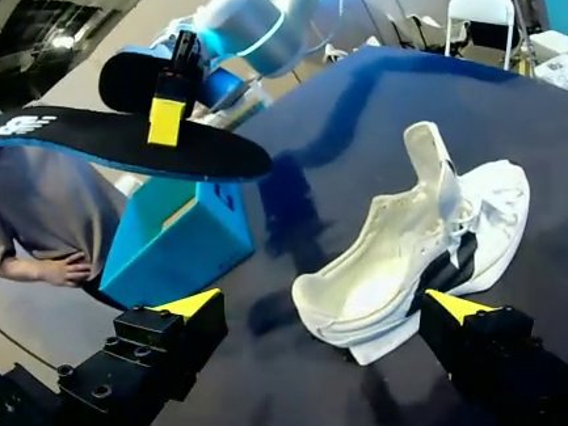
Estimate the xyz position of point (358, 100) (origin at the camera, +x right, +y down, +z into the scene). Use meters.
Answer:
(0.184, -0.284, 0.640)

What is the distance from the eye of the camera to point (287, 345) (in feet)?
1.082

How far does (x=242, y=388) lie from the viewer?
319 millimetres

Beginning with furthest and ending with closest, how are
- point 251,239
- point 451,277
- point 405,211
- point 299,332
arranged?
point 251,239
point 299,332
point 405,211
point 451,277

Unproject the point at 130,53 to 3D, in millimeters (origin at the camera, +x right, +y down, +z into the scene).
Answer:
(-158, -149, 209)

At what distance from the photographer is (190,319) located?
8.6 centimetres

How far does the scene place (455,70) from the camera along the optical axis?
0.493 m

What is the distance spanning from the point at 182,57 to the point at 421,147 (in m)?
0.225

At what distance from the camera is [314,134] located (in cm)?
64.2

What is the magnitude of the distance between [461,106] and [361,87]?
1.083 feet

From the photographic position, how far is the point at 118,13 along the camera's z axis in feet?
12.570

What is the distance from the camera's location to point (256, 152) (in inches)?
8.78

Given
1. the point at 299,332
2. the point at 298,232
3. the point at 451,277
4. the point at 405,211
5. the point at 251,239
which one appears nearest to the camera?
the point at 451,277

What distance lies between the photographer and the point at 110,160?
0.456 ft

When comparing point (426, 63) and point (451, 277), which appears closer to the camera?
point (451, 277)

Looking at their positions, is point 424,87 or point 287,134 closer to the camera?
point 424,87

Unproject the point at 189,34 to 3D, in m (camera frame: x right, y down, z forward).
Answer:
(-0.091, -0.155, 0.201)

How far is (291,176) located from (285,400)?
0.424 m

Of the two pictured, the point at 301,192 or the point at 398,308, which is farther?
the point at 301,192

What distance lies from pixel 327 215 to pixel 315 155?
0.186 m

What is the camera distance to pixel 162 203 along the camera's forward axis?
2.554 feet

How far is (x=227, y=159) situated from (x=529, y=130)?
43.3 centimetres

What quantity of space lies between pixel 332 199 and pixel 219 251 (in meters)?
0.209
